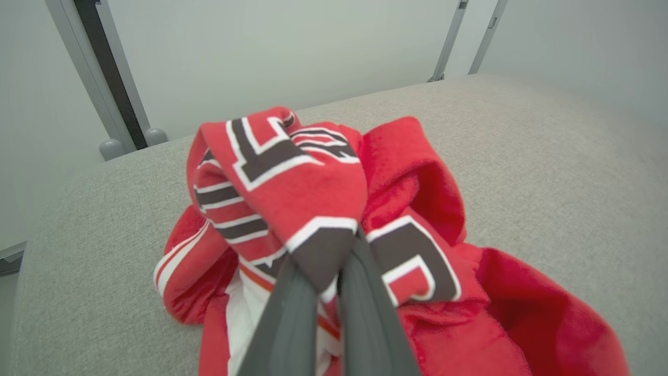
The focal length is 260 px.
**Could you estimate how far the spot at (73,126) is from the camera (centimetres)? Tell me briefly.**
The z-distance from the camera to the spot at (73,126) is 42.3 centimetres.

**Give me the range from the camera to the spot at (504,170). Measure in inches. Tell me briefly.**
The spot at (504,170) is at a depth of 12.4 inches.

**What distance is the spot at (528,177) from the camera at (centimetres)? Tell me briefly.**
The z-distance from the camera to the spot at (528,177) is 30.8 centimetres.

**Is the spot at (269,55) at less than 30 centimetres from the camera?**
no

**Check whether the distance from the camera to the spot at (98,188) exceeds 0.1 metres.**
yes

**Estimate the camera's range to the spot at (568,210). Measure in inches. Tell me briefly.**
The spot at (568,210) appears at a camera distance of 10.6 inches.

